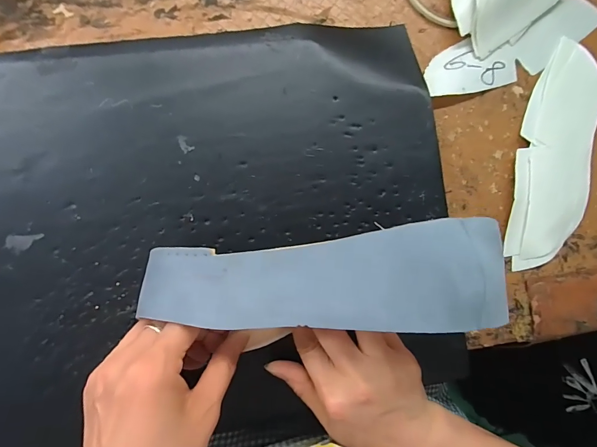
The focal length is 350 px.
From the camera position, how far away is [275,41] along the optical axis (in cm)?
29.2

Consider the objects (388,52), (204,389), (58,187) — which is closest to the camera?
(204,389)

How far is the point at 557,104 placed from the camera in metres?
0.314

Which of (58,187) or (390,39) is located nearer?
(58,187)

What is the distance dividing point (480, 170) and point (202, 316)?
273mm

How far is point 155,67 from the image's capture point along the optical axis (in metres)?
0.284

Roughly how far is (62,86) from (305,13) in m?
0.203

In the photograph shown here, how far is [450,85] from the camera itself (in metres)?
0.310

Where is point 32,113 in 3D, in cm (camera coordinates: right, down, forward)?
(-19.5, -8.1, 27.7)

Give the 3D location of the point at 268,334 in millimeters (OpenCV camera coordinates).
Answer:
(-23, 89, 275)

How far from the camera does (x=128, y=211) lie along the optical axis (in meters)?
0.280

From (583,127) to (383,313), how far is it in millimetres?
282

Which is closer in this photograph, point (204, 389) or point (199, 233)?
point (204, 389)

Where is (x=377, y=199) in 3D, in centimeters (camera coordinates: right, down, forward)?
(6.8, -2.0, 29.1)

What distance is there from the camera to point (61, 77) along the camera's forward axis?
0.923 feet

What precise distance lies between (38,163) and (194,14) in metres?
0.172

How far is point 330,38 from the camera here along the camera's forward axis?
0.306 metres

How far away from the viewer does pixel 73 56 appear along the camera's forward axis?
0.284 meters

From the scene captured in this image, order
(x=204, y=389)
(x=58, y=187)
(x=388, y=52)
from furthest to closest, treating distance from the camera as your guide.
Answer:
(x=388, y=52) > (x=58, y=187) > (x=204, y=389)

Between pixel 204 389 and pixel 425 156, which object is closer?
pixel 204 389

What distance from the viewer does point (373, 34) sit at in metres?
0.319

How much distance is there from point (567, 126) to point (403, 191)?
0.570 ft

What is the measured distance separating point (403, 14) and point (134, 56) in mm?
234
